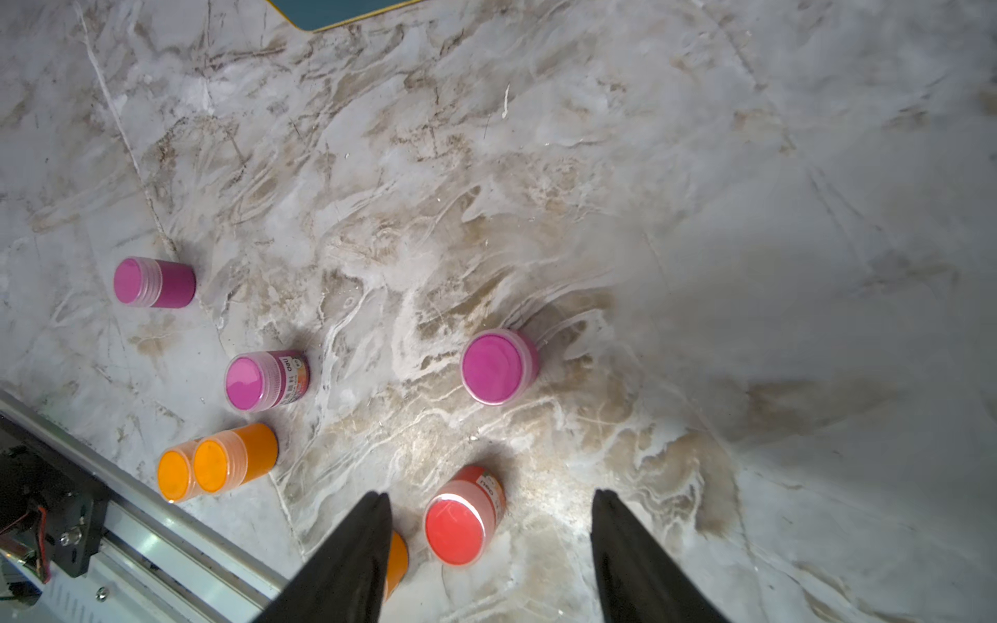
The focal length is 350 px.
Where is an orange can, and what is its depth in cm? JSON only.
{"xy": [233, 455], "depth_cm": 21.1}
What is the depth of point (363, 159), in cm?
22.9
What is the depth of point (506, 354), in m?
0.159
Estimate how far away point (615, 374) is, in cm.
17.7
